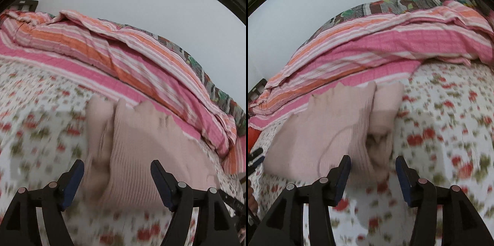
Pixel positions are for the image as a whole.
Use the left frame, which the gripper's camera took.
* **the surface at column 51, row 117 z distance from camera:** 17 centimeters
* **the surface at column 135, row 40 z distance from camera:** 30 centimeters
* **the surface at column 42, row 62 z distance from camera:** 27 centimeters
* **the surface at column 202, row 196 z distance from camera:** 6 centimeters
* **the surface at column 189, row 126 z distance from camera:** 45 centimeters
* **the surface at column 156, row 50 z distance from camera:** 33 centimeters
